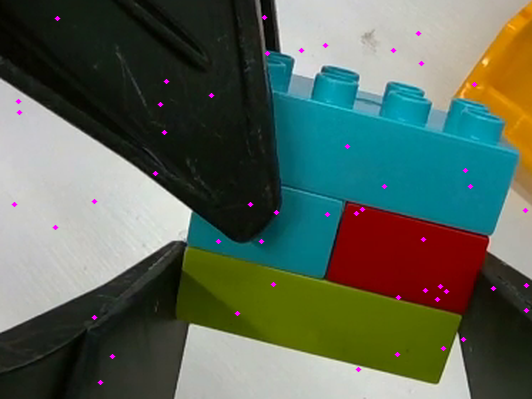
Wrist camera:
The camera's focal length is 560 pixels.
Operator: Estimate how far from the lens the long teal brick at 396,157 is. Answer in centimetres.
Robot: Maybe 11.4 cm.
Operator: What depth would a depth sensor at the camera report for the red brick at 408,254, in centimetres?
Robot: I'd say 12.0 cm.
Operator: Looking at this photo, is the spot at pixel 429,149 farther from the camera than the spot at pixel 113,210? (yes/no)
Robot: no
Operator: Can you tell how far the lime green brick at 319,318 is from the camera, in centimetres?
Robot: Maybe 12.7 cm.
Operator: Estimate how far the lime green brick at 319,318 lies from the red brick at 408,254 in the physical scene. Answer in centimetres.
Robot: 2.5 cm
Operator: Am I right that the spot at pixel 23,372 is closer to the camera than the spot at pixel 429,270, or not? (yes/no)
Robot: yes
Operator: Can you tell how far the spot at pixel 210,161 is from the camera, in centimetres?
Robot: It's 11.2 cm away.
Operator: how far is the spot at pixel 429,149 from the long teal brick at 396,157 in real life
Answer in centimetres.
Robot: It comes to 0.7 cm.
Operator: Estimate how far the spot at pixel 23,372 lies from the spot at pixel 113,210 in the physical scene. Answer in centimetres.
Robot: Around 32.5 cm, point to point.
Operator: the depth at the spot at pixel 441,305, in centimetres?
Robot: It's 12.2 cm away.
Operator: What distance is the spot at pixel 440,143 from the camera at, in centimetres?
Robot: Roughly 11.2 cm.
